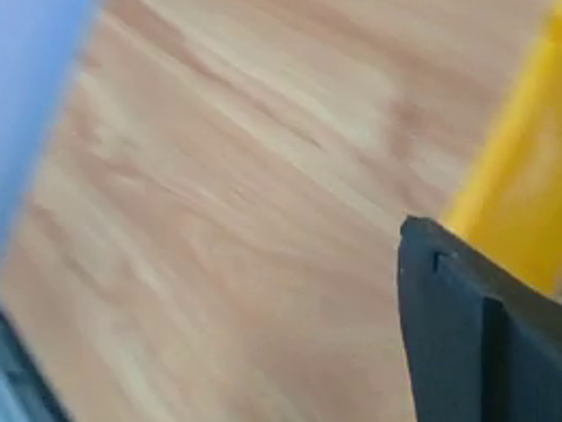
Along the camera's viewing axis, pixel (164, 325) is 55 centimeters out.
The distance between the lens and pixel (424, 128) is 43 centimeters.
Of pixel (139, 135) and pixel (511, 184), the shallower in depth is pixel (511, 184).
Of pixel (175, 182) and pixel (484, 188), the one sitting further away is pixel (175, 182).
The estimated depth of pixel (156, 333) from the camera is 56 centimeters.
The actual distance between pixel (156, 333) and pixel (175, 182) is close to 9 centimeters.
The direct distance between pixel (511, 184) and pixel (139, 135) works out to 34 centimeters.
